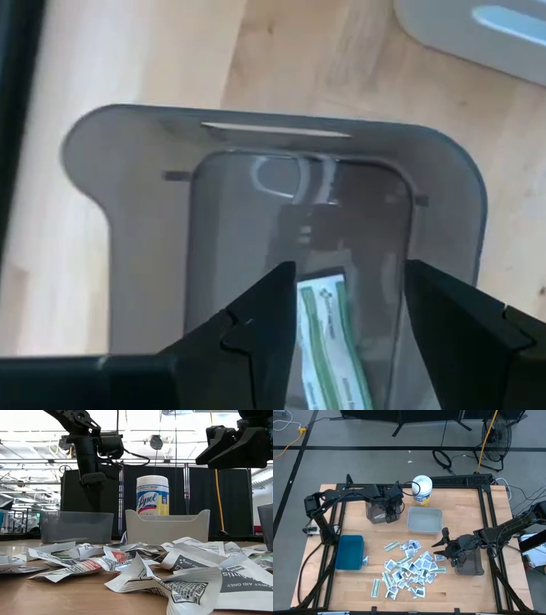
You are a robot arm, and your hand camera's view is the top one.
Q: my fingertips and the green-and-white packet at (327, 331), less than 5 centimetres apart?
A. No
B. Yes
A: A.
